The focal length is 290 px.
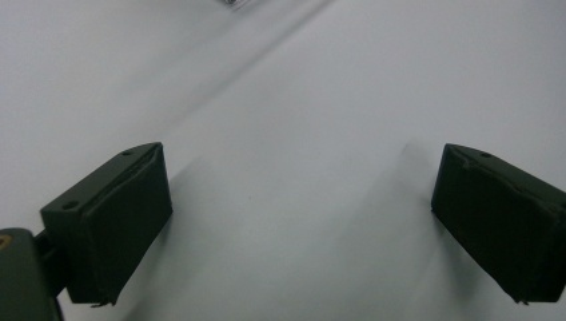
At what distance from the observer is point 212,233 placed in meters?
0.10

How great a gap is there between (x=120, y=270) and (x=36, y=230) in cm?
5.3

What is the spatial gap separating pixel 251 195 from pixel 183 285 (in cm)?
3.5

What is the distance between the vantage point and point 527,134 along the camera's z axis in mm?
113

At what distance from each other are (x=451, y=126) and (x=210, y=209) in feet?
0.32

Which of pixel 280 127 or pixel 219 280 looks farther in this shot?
pixel 280 127

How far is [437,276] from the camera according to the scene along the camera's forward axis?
0.302 feet

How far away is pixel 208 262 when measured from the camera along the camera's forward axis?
9.3cm

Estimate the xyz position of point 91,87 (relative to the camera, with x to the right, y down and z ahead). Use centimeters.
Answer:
(-7.9, -3.0, 11.9)

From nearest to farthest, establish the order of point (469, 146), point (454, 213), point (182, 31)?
point (454, 213)
point (469, 146)
point (182, 31)

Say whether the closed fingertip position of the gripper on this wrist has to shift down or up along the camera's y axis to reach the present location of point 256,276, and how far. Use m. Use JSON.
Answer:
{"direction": "down", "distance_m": 0.035}

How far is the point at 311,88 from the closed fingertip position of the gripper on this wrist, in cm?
3.3

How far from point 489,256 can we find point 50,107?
156 mm

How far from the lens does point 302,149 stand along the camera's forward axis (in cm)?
10.9

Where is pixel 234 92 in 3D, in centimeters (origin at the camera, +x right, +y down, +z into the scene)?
(-2.0, -2.8, 11.9)

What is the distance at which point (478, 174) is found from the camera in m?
0.07

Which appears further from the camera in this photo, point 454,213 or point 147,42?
point 147,42

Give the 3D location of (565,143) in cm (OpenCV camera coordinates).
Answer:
(10.9, -0.7, 11.1)

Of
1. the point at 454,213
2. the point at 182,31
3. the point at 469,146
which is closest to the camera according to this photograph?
the point at 454,213

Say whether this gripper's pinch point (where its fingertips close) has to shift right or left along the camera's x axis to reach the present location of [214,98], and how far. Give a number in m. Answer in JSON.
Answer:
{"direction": "left", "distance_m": 0.038}

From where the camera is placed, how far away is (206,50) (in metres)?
0.13

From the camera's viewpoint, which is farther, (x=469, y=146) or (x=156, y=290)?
(x=469, y=146)

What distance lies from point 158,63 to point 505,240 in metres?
0.13

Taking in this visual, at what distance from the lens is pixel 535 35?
0.13 meters

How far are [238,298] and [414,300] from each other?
0.05 m

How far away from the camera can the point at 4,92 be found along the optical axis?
0.385 ft

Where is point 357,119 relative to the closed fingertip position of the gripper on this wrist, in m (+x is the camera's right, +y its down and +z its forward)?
(0.019, -0.018, 0.003)
